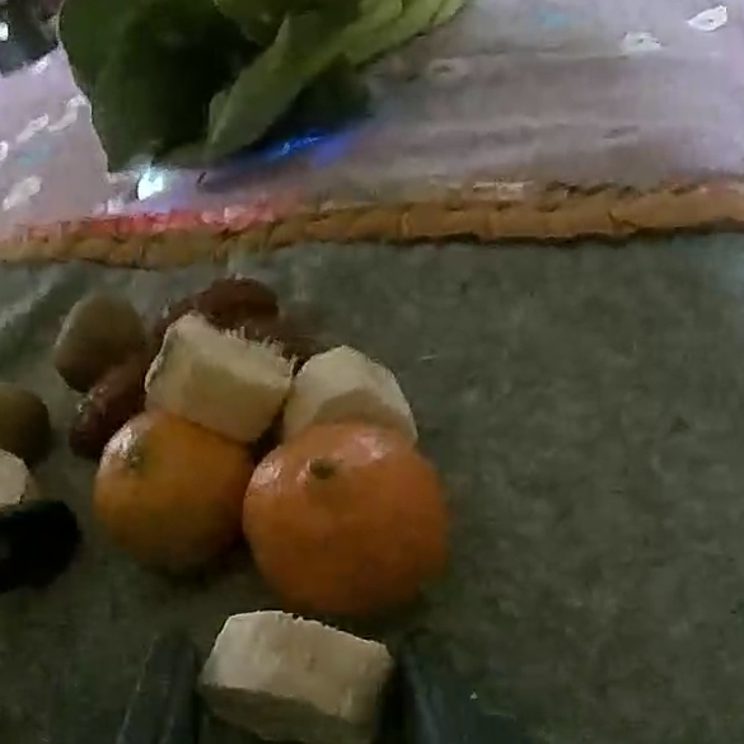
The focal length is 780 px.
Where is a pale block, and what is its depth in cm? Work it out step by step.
Position in the image: (299, 683)
Opposite edges: (207, 655), (383, 709)
Apparent span = sqrt((383 - 207)^2 + (709 - 655)^2) = 184 px
True span: about 2.8 cm
Distance = focal length * true span / apparent span = 780 * 2.8 / 184 = 11.9 cm
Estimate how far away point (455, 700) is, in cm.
9.6
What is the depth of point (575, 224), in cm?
17.4
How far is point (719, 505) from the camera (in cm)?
12.8
